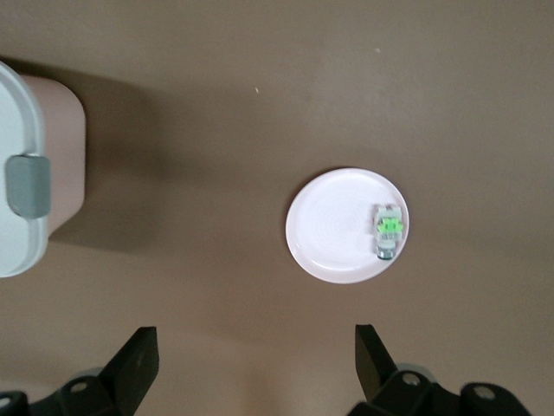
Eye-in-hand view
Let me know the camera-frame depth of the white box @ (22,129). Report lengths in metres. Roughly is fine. 0.32 meters
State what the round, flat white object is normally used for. Serving or holding food
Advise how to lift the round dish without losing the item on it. Keep it level and lift slowly
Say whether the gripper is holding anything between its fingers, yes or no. No
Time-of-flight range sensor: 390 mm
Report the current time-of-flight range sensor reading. 390 mm
